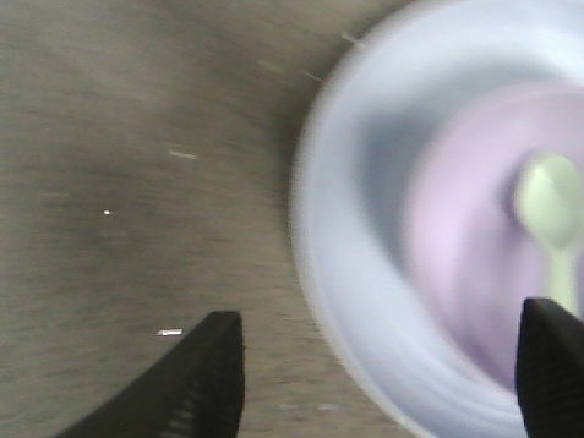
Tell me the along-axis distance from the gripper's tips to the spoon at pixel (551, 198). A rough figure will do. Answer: 17 centimeters
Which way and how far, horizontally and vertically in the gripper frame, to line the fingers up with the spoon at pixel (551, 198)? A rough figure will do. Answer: right 9 centimeters, down 4 centimeters
